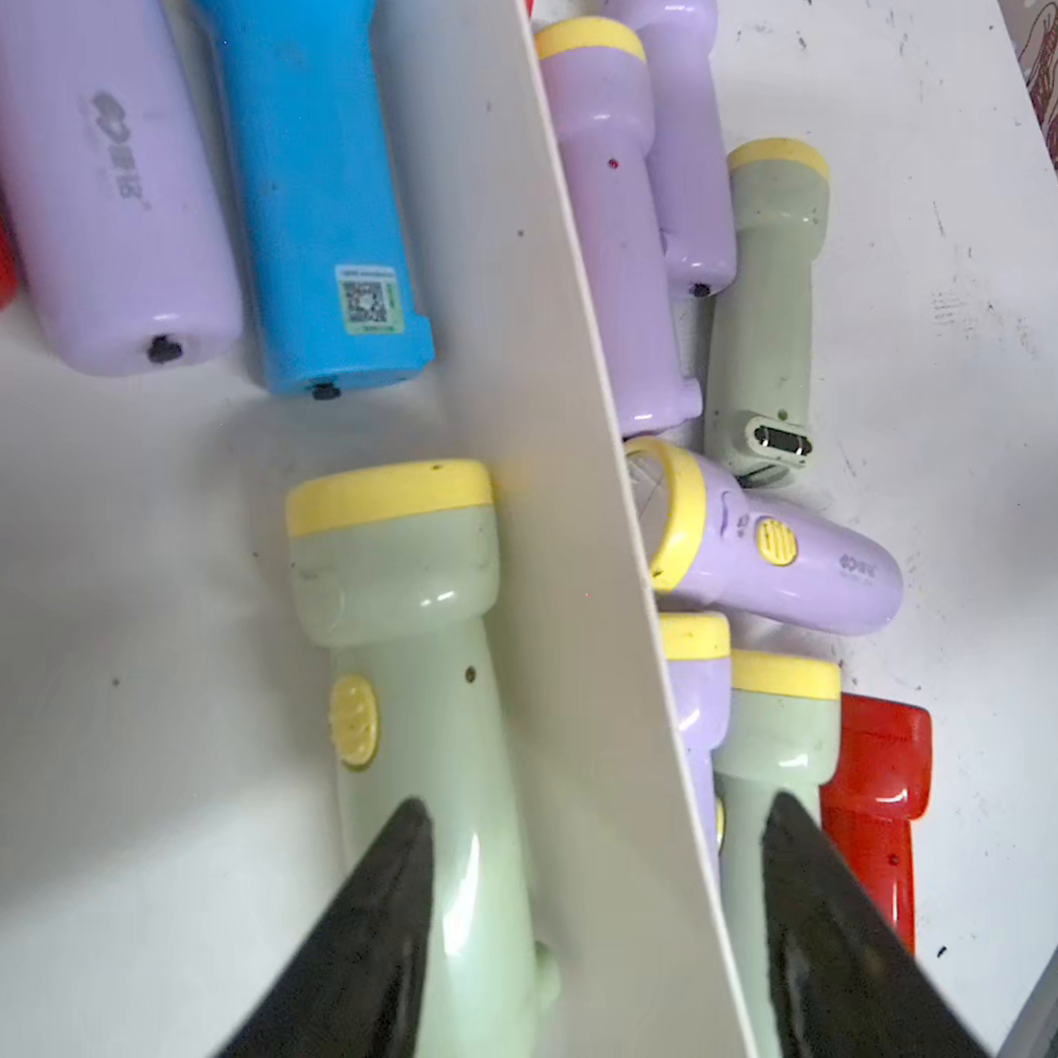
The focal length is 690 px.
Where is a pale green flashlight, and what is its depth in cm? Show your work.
Position in the image: (412, 642)
Endpoints: (337, 775), (508, 755)
Size in the image = sqrt((508 - 337)^2 + (775 - 755)^2) = 172 px
True size ≈ 3.5 cm
Distance = focal length * true size / size in the image = 690 * 3.5 / 172 = 14.0 cm
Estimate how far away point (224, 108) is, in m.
0.159
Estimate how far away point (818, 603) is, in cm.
22.5
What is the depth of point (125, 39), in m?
0.132
